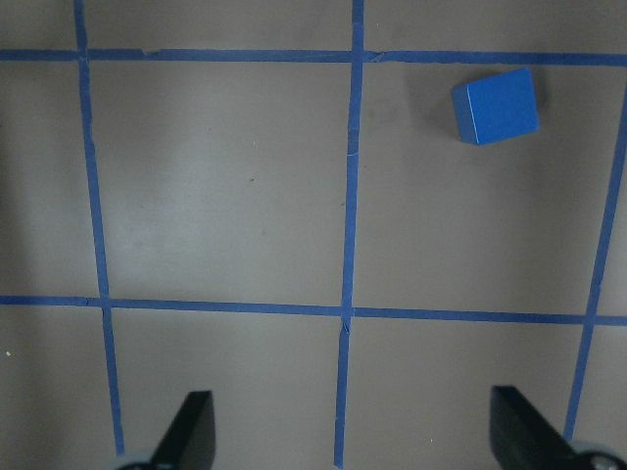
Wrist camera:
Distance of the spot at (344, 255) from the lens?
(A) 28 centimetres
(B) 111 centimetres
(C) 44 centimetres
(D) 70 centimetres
C

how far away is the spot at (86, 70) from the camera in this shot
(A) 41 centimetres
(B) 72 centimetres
A

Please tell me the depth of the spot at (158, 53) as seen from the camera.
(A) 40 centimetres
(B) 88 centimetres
A

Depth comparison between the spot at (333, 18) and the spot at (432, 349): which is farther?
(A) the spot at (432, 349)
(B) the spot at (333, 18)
A

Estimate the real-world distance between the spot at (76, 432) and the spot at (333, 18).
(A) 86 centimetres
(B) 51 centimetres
B

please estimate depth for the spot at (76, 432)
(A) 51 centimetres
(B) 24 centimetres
A

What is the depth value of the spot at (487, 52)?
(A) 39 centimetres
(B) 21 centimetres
A

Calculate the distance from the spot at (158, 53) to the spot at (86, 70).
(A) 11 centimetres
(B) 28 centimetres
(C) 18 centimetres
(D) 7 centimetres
D

